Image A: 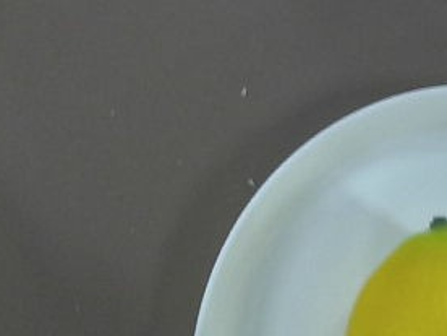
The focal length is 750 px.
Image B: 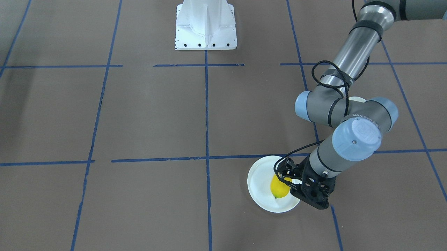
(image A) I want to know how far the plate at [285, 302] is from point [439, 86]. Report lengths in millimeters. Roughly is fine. approx. 89mm
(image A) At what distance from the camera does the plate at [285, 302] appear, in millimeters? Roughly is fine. approx. 249mm
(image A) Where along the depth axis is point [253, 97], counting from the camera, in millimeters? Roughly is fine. approx. 252mm
